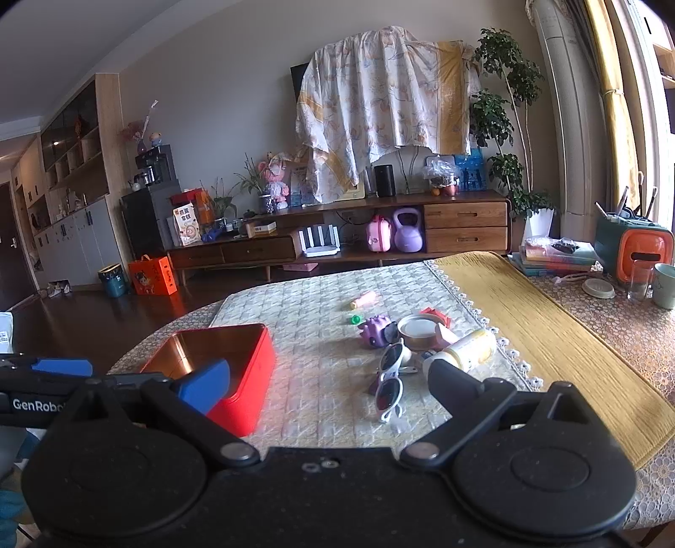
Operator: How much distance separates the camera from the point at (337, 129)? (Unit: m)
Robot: 1.83 m
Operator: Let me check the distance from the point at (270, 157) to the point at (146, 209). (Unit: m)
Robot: 1.14 m
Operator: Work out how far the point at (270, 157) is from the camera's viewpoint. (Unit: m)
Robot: 2.08 m
